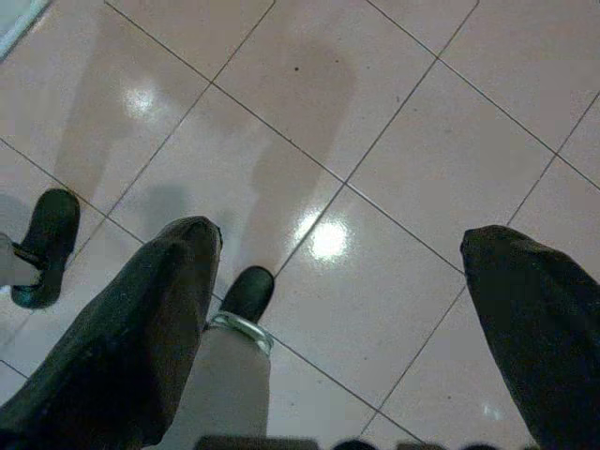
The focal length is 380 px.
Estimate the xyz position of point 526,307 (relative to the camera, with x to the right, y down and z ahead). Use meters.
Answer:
(0.044, 0.017, 0.074)

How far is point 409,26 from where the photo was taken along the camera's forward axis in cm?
66.6

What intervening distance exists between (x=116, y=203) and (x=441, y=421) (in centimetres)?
67.2

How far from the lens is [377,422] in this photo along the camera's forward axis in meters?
0.643

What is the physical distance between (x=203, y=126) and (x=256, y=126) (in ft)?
0.284

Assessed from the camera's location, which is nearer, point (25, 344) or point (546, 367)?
point (546, 367)

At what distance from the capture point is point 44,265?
1.946 feet

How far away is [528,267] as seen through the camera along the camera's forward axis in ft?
0.244

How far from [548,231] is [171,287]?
0.798 metres

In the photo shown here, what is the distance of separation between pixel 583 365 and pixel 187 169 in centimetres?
62.4

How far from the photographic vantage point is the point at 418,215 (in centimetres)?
67.2

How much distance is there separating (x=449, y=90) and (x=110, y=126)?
0.580 metres

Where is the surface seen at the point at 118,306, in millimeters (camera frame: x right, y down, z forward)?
(-29, 14, 61)

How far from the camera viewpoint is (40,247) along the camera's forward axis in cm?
59.2

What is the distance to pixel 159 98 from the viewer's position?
62.6cm

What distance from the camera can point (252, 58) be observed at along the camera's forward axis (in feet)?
2.102

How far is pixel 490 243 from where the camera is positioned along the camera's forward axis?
0.090m

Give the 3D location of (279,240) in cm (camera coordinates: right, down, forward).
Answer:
(-3.3, 3.5, 65.0)

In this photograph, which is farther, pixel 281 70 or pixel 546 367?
pixel 281 70

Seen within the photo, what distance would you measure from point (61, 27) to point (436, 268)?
734 millimetres

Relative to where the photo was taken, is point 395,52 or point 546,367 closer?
point 546,367
